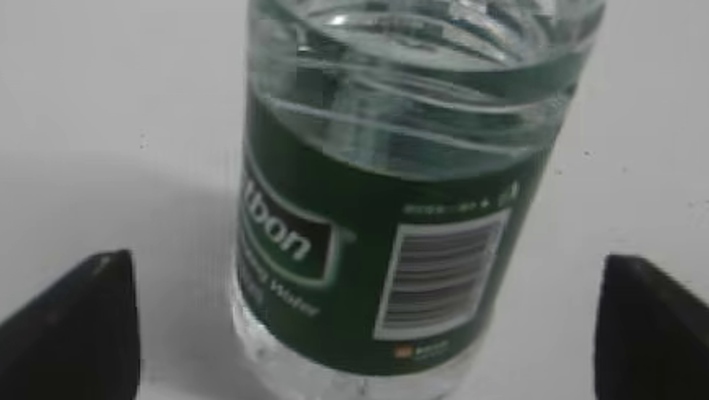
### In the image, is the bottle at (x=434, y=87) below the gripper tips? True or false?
False.

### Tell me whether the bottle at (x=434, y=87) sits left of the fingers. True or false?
False.

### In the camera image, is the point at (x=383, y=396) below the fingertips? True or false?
True.

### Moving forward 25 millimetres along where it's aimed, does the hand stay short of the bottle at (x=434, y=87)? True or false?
False.

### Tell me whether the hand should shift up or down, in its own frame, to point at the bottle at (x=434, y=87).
Up.

